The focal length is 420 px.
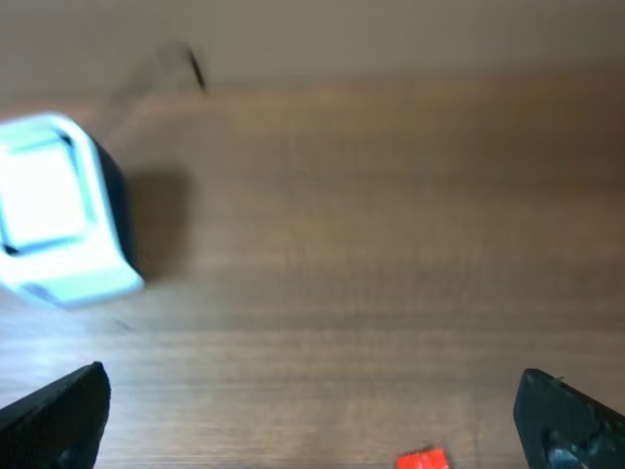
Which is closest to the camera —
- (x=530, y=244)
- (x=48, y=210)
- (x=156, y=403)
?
(x=48, y=210)

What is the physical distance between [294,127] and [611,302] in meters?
0.31

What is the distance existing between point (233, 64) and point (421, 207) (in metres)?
0.21

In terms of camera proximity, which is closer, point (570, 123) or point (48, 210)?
point (48, 210)

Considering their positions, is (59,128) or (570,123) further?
(570,123)

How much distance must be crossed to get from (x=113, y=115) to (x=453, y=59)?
0.33 meters

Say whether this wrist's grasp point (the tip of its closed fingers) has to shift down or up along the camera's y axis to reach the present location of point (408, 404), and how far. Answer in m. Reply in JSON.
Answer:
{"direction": "down", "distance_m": 0.092}

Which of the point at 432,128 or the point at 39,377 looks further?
the point at 432,128

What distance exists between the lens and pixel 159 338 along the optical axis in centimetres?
34.0

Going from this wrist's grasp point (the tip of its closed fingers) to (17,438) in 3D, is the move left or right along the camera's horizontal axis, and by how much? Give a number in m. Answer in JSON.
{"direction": "left", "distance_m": 0.047}

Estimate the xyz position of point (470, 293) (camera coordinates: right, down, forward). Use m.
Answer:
(0.128, 0.048, 0.341)

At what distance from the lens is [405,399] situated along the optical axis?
316 millimetres

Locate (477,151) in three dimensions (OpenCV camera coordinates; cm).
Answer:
(15.0, -7.6, 38.5)

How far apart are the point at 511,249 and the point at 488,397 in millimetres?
121

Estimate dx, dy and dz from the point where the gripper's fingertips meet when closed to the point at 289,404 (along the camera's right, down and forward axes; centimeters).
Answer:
(-1.7, 9.4, 22.4)

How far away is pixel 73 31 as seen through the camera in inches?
13.45

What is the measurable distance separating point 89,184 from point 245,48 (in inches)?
6.93

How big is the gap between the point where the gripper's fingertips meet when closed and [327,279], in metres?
0.26

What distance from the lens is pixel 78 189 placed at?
11.86 inches

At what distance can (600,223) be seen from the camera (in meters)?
0.36

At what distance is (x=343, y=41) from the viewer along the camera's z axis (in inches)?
14.40

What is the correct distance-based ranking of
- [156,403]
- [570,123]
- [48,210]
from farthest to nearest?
[570,123] → [156,403] → [48,210]

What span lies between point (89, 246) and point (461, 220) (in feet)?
0.97

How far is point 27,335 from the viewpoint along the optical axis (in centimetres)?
34.5

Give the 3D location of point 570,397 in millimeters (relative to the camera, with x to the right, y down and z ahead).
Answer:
(47, 30, 76)

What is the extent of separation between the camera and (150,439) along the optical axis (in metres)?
0.32

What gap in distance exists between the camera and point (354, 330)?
33.5cm
